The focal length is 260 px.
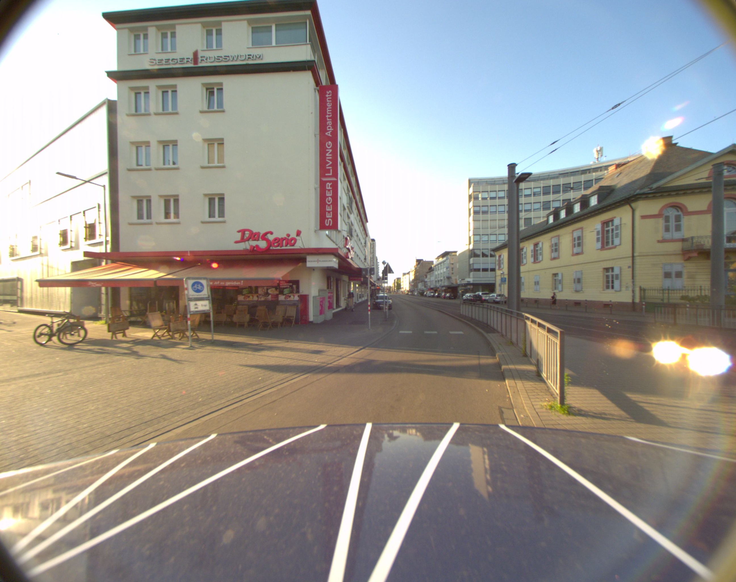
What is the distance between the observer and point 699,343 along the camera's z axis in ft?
26.6

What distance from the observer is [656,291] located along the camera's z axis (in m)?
19.3

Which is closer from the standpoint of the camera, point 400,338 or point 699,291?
point 400,338

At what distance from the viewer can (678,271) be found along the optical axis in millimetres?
18945

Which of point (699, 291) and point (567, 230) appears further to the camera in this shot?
point (567, 230)

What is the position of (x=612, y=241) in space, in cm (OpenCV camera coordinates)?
(2099, -447, 2231)

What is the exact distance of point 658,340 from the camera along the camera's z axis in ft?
27.4

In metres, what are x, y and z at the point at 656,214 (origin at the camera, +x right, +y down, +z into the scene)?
(21.46, -5.90, 19.34)

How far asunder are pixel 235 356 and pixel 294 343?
1.99 metres

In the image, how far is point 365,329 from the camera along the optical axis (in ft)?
39.3

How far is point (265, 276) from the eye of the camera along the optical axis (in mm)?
10255

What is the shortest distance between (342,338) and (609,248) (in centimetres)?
2595

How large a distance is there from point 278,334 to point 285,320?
1170 millimetres

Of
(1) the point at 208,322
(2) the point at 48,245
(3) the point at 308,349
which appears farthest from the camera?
(2) the point at 48,245

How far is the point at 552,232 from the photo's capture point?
30188 millimetres

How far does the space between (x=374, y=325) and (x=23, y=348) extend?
12.7 meters

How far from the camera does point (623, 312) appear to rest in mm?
19894

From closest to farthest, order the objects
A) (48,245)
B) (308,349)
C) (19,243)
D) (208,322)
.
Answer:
(308,349) → (208,322) → (48,245) → (19,243)

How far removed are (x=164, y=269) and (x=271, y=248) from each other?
17.7ft

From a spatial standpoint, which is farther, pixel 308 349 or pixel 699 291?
pixel 699 291

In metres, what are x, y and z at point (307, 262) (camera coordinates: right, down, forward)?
(-2.79, -1.40, 11.55)

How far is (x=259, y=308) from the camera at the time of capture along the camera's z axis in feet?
41.2

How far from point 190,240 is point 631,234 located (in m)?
30.8
